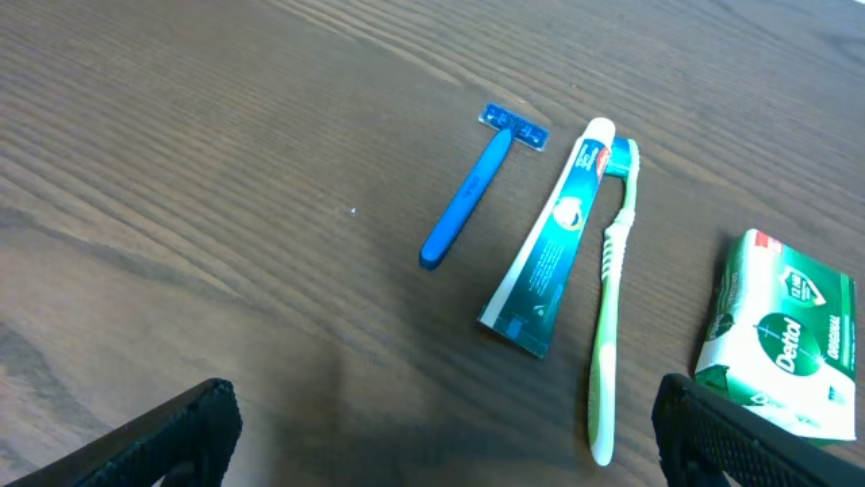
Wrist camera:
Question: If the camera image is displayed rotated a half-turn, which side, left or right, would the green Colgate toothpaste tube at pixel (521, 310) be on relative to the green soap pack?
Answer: right

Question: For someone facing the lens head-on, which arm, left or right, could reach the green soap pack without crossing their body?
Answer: left

